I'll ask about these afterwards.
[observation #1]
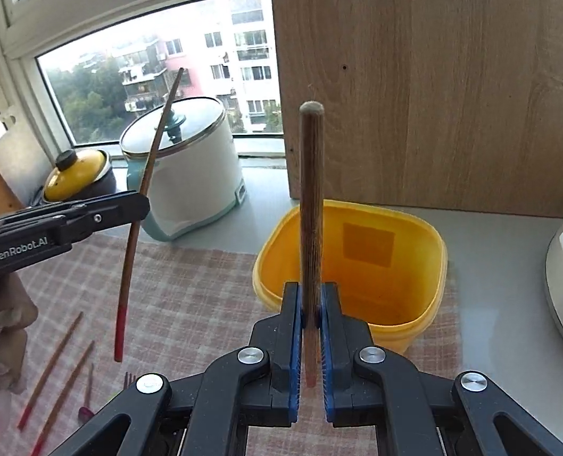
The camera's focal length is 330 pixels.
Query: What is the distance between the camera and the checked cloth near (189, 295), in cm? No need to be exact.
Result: 42
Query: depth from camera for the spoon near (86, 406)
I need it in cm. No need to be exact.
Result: 31
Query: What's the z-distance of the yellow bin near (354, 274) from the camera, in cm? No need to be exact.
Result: 34
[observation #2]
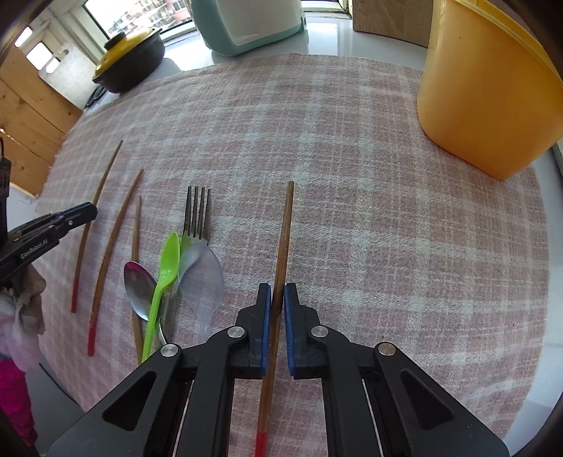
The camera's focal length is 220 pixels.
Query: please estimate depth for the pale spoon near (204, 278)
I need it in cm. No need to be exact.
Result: 14
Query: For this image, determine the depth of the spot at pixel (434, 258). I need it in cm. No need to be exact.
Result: 12
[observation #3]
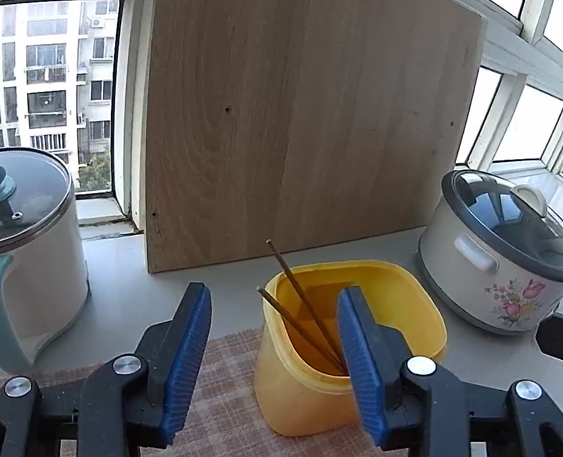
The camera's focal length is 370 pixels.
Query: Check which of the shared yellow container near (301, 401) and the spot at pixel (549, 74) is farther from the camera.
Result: spot at pixel (549, 74)
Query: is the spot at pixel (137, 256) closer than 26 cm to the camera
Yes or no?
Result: No
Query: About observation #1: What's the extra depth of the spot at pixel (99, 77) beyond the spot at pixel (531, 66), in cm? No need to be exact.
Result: 32
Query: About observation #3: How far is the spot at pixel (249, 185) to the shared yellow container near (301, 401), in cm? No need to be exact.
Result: 27
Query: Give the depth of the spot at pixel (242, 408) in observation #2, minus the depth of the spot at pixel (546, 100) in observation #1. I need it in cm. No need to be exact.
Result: -18
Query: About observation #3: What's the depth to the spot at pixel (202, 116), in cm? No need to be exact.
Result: 38
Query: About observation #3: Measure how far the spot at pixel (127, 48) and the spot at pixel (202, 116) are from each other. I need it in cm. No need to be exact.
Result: 12
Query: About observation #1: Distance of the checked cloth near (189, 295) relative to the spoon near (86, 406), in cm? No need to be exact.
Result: 22
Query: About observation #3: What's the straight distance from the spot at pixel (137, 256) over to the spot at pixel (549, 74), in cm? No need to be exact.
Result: 117
